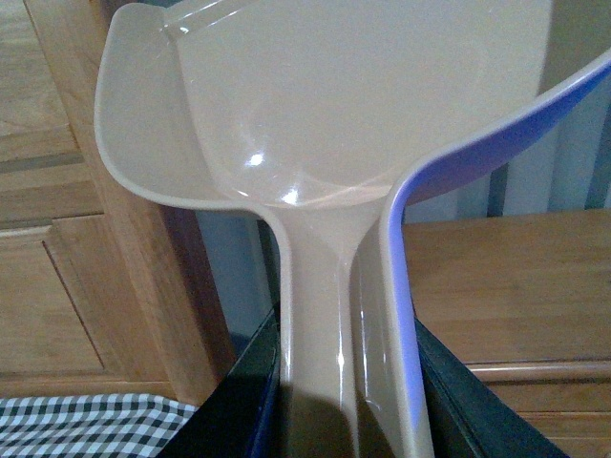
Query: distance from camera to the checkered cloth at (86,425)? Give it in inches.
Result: Roughly 18.0 in.
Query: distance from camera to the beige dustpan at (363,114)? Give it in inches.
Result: Roughly 7.0 in.
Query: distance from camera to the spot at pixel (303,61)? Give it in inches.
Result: Roughly 7.6 in.
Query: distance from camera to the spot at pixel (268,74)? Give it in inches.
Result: Roughly 8.0 in.
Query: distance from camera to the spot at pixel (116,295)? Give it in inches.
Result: Roughly 15.7 in.
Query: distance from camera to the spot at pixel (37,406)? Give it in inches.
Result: Roughly 18.7 in.
